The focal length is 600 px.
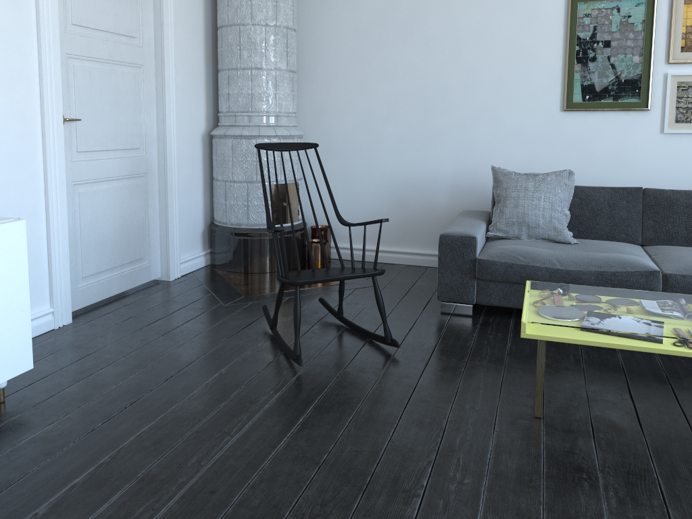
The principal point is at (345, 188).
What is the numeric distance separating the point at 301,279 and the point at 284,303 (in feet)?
3.26

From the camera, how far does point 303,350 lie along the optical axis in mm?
2943

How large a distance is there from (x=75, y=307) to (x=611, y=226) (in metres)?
3.33

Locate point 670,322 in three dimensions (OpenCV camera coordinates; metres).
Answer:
(5.33, 2.19, 9.76)

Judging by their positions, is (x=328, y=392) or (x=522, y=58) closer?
(x=328, y=392)

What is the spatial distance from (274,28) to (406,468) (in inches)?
129

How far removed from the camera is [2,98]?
9.42 ft

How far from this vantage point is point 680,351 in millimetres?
2031

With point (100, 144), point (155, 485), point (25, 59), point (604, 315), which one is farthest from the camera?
point (604, 315)

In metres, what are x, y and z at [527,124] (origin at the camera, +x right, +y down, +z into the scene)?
(1.33, -0.47, 4.35)

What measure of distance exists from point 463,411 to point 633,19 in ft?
10.0

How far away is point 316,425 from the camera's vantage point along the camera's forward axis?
7.27ft

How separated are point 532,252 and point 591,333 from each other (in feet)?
4.14

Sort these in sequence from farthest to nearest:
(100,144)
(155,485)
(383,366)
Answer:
(100,144) > (383,366) > (155,485)

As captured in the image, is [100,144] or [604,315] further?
[604,315]

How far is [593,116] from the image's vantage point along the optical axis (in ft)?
13.8

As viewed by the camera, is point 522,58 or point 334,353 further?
point 522,58

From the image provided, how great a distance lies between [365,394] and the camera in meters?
2.47

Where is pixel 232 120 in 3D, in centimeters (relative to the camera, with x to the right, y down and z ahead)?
(-85, -50, 442)

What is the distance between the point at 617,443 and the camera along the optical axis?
82.7 inches

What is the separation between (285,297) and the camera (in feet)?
12.5

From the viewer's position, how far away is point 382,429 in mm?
2187

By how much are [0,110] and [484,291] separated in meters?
2.70
